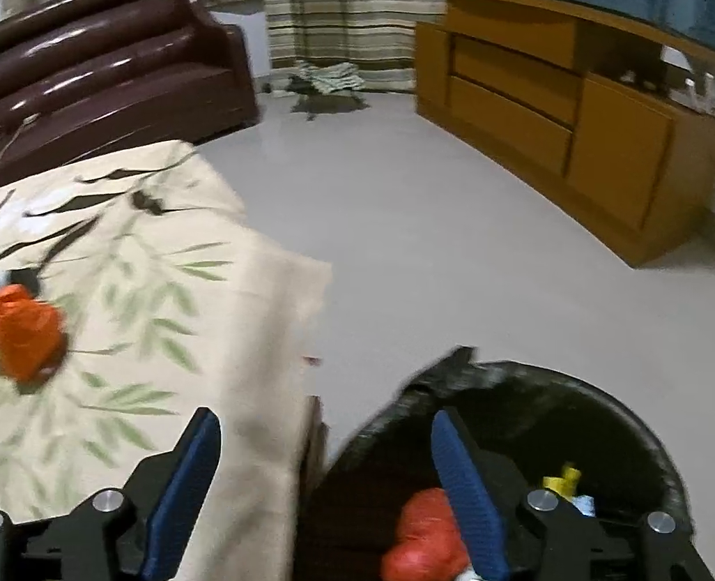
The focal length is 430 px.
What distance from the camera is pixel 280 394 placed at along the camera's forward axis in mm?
192

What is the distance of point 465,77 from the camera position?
1.553m

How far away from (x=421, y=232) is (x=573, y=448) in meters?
1.041

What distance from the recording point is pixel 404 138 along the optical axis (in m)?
1.800

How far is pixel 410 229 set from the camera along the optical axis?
4.212 ft

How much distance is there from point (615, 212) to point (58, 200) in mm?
1326

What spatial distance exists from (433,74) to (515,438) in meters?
1.824

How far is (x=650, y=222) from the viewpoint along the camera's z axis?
1.013 m

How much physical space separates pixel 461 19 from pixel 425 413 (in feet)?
5.232

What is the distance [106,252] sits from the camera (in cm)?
24.3

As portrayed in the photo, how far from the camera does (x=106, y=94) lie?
170.3 centimetres

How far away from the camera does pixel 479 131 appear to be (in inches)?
63.73

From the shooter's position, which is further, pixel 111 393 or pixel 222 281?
pixel 222 281

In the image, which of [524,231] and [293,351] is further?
[524,231]

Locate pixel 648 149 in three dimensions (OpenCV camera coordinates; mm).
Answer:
(784, -382, 916)

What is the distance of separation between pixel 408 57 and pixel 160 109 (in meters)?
1.332

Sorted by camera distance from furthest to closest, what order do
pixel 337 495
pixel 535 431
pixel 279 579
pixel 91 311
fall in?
pixel 535 431 > pixel 337 495 > pixel 91 311 > pixel 279 579

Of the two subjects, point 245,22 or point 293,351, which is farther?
point 245,22

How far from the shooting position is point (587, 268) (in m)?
1.120

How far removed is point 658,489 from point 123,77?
245.7 centimetres

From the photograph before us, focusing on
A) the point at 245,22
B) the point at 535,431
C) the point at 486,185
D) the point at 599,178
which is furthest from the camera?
the point at 245,22

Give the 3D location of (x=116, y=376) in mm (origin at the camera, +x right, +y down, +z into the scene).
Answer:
(-105, 37, 164)

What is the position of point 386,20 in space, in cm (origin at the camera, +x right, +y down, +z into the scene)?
(17.7, -144.3, 197.7)
